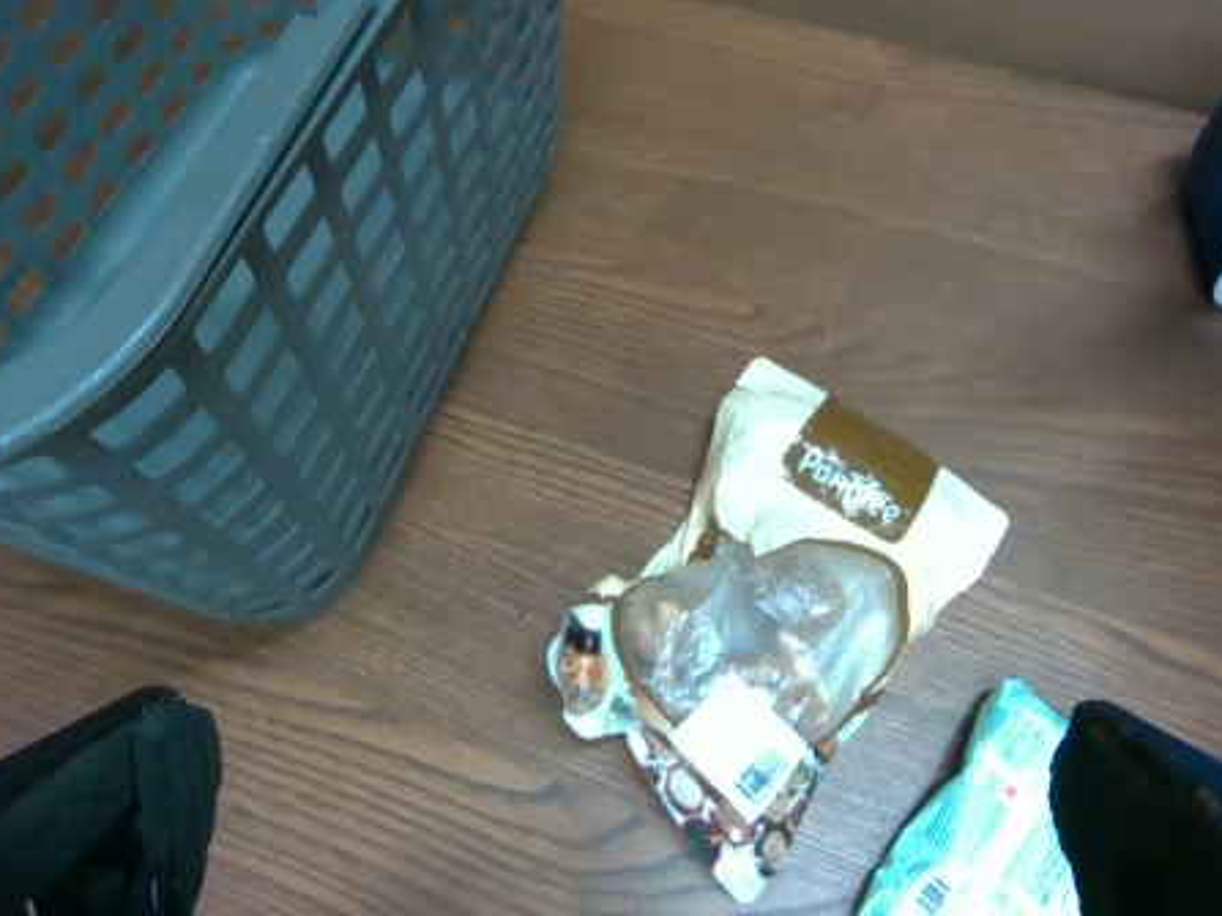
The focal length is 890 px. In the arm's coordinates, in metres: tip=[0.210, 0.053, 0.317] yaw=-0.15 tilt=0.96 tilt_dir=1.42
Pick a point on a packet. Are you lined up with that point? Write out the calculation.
Packet: at (717, 657)
Going straight down, the gripper lands at: (615, 872)
Gap right in the picture ≈ 0.043 m
Gap up in the picture ≈ 0.083 m
Picture right, in the arm's axes = (cos(yaw), sin(yaw)) = (cos(-0.15), sin(-0.15)) = (0.989, -0.149)
Picture up, in the arm's axes = (-sin(yaw), cos(yaw)) = (0.149, 0.989)
Move = gap right · picture right + gap up · picture up = 0.043 · (0.989, -0.149) + 0.083 · (0.149, 0.989) = (0.055, 0.076) m
Goal = tip + move = (0.210, 0.053) + (0.055, 0.076) = (0.265, 0.129) m
Length of the move = √(0.055² + 0.076²) = 0.094 m
Lined up (within 0.02 m)? 0.094 ≥ 0.02, so no
